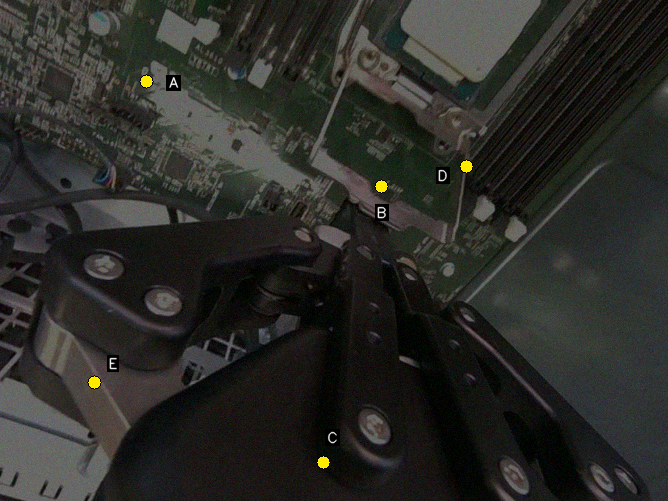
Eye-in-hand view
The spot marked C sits 2.4 inches from the camera.
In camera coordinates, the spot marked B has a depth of 8.0 inches.
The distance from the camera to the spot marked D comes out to 7.7 inches.
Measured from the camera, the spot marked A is 7.0 inches away.
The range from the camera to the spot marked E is 2.5 inches.
